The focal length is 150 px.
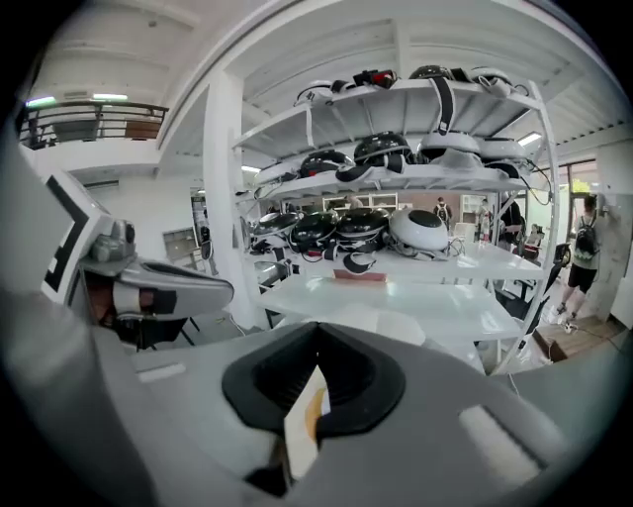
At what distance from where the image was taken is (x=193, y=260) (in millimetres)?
3402

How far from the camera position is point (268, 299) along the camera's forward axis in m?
1.175

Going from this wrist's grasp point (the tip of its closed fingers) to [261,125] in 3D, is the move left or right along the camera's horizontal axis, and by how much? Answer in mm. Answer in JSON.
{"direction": "left", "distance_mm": 343}

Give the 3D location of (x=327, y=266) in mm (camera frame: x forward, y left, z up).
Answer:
(763, -44, -87)

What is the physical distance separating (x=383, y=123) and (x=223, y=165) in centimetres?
114.7

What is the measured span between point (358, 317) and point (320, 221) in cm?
60.4

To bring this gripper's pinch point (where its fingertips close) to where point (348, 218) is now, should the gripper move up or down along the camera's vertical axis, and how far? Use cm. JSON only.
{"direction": "up", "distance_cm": 23.4}

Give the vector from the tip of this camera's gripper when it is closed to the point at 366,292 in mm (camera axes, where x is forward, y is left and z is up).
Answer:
(1027, -381, -286)

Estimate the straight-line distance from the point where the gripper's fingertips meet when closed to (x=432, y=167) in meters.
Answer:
0.672

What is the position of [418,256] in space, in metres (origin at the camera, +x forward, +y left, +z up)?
(0.614, -0.457, -0.033)

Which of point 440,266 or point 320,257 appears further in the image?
point 320,257

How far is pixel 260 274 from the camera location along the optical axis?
1.424 meters

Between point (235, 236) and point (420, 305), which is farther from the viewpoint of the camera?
point (235, 236)

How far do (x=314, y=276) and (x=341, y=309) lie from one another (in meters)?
0.875

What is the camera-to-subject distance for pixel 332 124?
0.785 m

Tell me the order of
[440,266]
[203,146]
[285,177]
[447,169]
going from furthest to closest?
[203,146], [285,177], [440,266], [447,169]

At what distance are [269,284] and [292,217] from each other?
74.2 centimetres

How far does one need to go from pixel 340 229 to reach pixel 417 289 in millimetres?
813

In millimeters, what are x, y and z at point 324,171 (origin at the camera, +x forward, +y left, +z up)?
(660, -27, 369)

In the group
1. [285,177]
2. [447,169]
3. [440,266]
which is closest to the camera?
[447,169]

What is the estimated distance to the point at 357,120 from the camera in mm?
736

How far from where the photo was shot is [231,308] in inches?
48.31

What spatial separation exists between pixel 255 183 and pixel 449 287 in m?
1.653

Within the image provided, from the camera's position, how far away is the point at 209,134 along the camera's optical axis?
822 mm

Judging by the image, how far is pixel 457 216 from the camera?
3.364 m

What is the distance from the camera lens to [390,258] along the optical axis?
2.246 feet

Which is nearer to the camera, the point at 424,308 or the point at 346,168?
the point at 346,168
